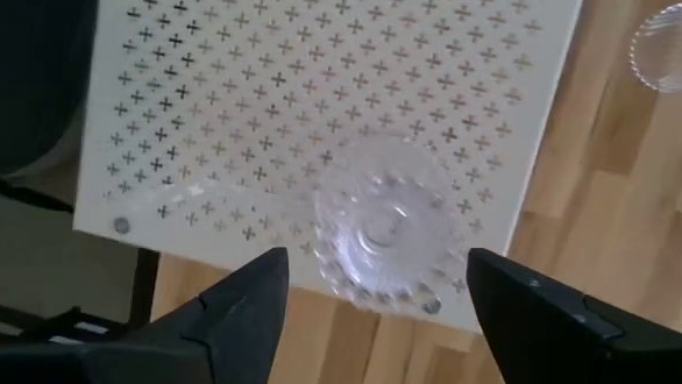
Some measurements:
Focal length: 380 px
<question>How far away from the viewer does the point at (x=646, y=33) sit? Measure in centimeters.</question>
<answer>30.6 cm</answer>
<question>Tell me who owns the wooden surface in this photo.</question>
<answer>Can't tell from the photo.</answer>
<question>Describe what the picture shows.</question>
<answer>Two dark gripper fingers reach toward a clear, scalloped glass dish on a white panel with plus-shaped holes, which rests on a wooden surface with another clear item at the right edge.</answer>
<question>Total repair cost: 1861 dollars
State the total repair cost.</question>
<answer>The total repair cost is 1861 dollars.</answer>
